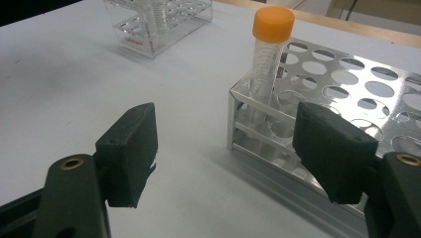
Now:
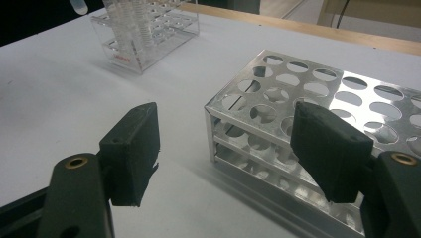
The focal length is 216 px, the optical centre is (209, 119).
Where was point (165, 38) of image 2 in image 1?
[178, 22]
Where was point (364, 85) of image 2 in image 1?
[394, 76]
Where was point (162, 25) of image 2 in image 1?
[174, 9]
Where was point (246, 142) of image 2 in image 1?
[269, 129]
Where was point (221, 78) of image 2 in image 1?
[236, 66]
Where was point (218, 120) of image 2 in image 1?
[241, 105]
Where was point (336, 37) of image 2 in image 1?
[352, 30]
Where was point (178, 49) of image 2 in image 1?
[190, 35]
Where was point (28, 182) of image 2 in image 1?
[39, 163]
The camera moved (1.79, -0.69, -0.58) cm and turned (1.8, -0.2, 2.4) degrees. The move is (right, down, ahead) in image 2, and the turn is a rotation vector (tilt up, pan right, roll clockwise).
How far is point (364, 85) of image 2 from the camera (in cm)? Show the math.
Match in image 1: (394, 76)
Lens distortion: small
Corrected for the turn = (394, 76) rotated by (-1.8, 0.2, -2.4) degrees = (392, 75)
Disparity in x = 392 - 364 = 28 px
Pixels from centre = 392 - 209 = 183 px
Depth = (focal length * move right - pixels from centre * move ahead) / disparity = (216 * 1.79 - 183 * (-0.58)) / 28 = (386.64 - (-106.14)) / 28 = 492.78 / 28 = 17.6 cm
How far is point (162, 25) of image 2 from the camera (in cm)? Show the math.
Match in image 1: (174, 9)
Lens distortion: small
Corrected for the turn = (174, 9) rotated by (-1.8, 0.2, -2.4) degrees = (171, 19)
Disparity in x = 171 - 162 = 9 px, too small to triangulate
Estimated depth ~ 34.8 cm
